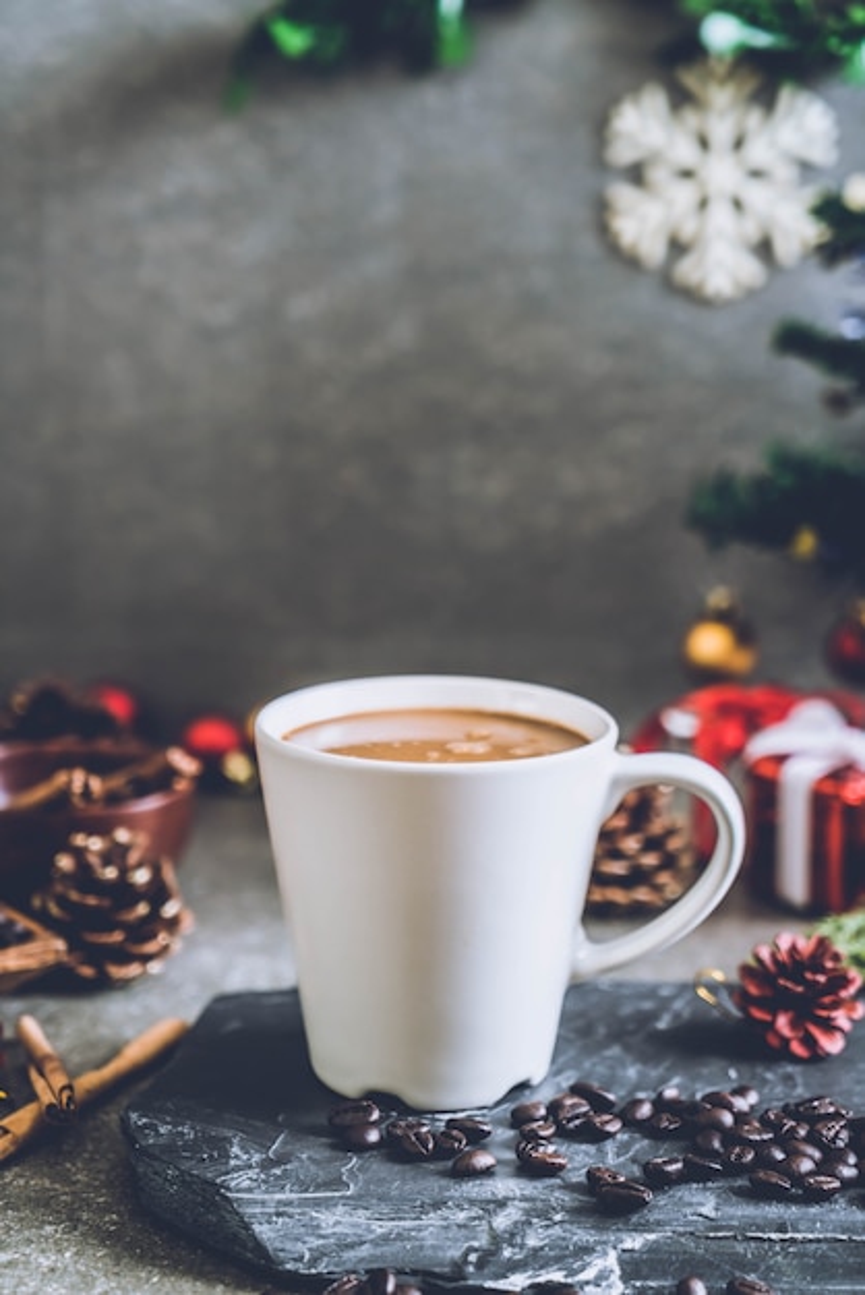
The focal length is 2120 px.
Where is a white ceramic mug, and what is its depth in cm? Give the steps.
Location: (456, 886)
Opposite edges: (307, 1035), (613, 729)
Size in pixels = √((613 − 307)² + (1035 − 729)²) = 433 px
Physical size ≈ 10.6 cm
Distance = focal length × physical size ÷ size in pixels = 2120 × 10.6 ÷ 433 = 51.9 cm
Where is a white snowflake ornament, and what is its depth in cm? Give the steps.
Location: (717, 176)
Opposite edges: (650, 267), (783, 87)
Size in pixels = √((783 − 650)² + (267 − 87)²) = 224 px
Physical size ≈ 9.4 cm
Distance = focal length × physical size ÷ size in pixels = 2120 × 9.4 ÷ 224 = 89.0 cm
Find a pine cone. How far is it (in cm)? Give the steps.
Location: (112, 907)
Opposite edges: (77, 832), (147, 971)
Size in pixels = √((147 − 77)² + (971 − 832)²) = 156 px
Physical size ≈ 4.7 cm
Distance = focal length × physical size ÷ size in pixels = 2120 × 4.7 ÷ 156 = 63.9 cm
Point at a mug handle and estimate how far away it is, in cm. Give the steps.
Location: (708, 878)
Opposite edges: (632, 960), (704, 762)
Size in pixels = √((704 − 632)² + (960 − 762)²) = 211 px
Physical size ≈ 5.4 cm
Distance = focal length × physical size ÷ size in pixels = 2120 × 5.4 ÷ 211 = 54.3 cm
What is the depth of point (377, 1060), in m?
0.52
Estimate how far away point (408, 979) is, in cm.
51.5
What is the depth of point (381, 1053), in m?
0.52
